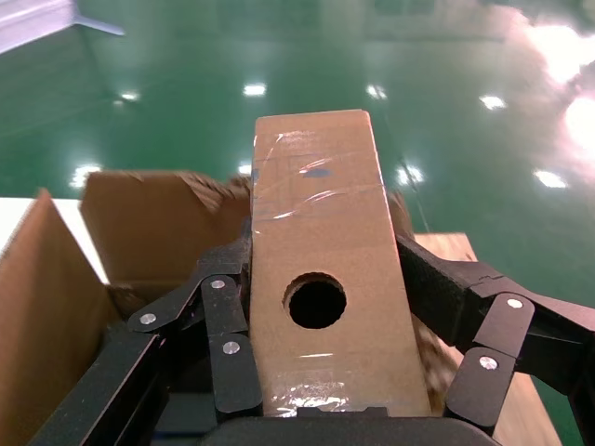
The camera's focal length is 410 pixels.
A string stretched from the spot at <179, 219> to the spot at <49, 17> would measure 249.3 cm.
The z-distance from the camera to the spot at <110, 268> is 41.8 cm.
In camera coordinates, the spot at <21, 247> has a depth of 28.8 cm.
The camera depth at the spot at <0, 87> is 186.6 cm.
The spot at <179, 219> is at a depth of 37.7 cm.
